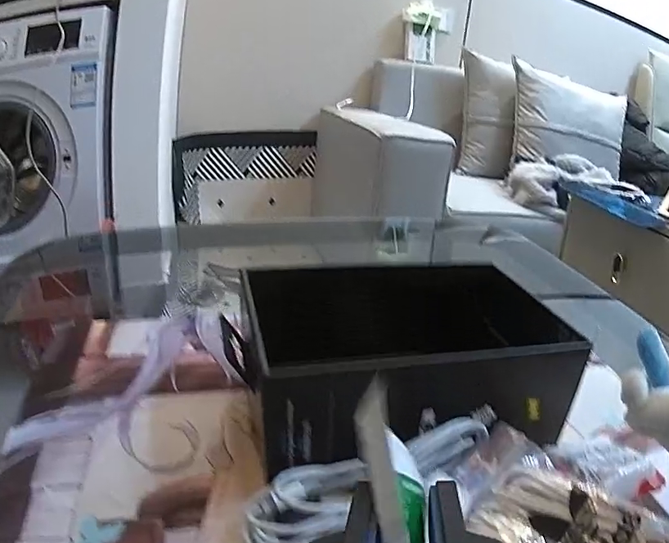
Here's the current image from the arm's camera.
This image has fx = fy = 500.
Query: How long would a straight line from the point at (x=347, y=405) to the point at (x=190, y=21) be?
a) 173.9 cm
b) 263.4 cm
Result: a)
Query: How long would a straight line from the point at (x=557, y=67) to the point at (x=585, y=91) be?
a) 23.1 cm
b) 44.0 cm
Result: b)
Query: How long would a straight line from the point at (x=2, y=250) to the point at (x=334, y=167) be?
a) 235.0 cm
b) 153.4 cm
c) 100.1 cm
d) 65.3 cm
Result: c)
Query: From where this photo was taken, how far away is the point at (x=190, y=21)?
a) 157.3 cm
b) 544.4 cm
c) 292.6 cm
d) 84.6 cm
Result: a)
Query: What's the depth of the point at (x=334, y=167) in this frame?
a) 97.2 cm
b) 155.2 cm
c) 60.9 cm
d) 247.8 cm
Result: b)
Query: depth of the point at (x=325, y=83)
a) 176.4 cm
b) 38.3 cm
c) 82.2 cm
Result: a)
